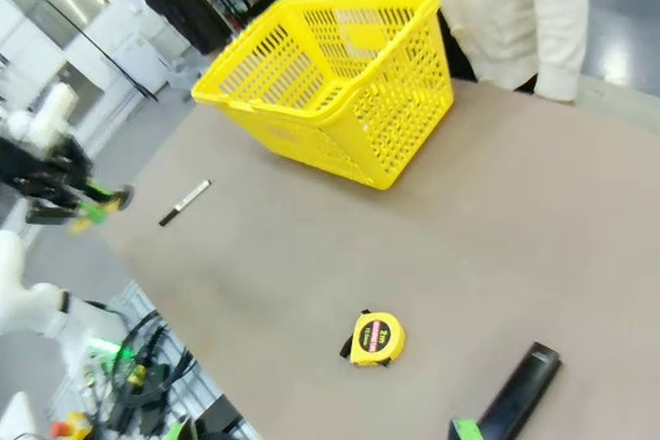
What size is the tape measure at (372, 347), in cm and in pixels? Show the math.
Actual span ≈ 6.5 cm
Edges: (363, 365), (391, 314)
Span in pixels = √((391 − 363)² + (365 − 314)²) = 58 px
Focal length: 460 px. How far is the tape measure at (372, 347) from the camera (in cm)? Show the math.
Depth = focal length × actual span ÷ span in pixels = 460 × 6.5 ÷ 58 = 51.6 cm
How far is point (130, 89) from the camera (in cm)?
403.8
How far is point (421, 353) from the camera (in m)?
0.489
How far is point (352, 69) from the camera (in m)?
0.741
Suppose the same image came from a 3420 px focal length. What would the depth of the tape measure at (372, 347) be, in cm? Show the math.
Depth = focal length × actual span ÷ span in pixels = 3420 × 6.5 ÷ 58 = 383.3 cm
